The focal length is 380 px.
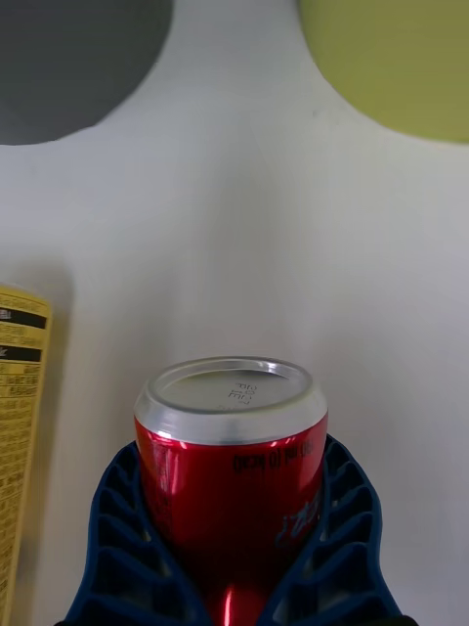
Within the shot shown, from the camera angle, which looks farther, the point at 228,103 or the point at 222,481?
the point at 228,103

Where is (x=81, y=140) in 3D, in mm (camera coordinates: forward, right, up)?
(204, -81, 93)

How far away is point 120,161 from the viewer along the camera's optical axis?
0.200 m

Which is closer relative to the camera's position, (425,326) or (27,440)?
(27,440)

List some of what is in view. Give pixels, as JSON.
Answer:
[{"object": "red can", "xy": [233, 469]}]

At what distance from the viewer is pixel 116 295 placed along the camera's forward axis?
0.187m

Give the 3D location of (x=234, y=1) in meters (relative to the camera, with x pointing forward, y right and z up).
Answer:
(0.210, 0.001, 0.173)

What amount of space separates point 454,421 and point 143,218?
0.565 feet

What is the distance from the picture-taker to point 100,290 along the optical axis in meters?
0.189

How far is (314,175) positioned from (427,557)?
176mm

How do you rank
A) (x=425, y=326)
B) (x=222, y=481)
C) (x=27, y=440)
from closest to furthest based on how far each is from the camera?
(x=222, y=481)
(x=27, y=440)
(x=425, y=326)

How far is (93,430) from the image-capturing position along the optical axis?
0.178m

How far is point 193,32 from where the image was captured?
8.22 inches

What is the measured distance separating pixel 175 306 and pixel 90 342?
0.147 ft

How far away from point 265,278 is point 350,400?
0.221 feet

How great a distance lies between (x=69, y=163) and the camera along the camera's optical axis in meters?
0.202

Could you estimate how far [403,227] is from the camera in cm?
18.0

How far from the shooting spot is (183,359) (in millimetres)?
179
